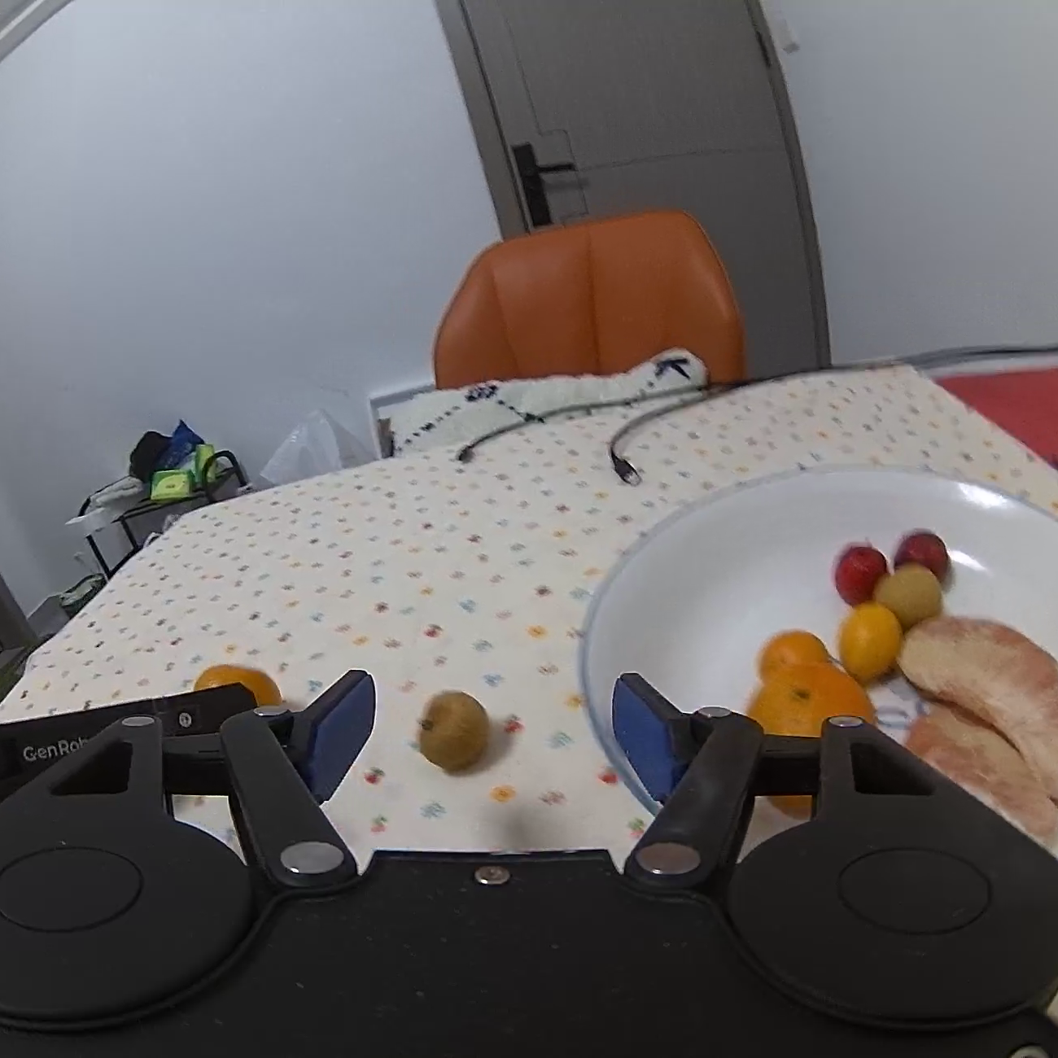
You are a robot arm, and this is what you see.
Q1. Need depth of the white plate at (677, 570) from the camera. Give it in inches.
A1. The depth is 9.1 inches.

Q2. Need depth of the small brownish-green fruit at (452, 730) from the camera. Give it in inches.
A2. The depth is 7.9 inches.

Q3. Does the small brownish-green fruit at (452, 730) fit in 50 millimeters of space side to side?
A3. Yes

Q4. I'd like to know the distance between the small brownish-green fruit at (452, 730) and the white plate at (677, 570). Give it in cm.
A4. 10.6 centimeters

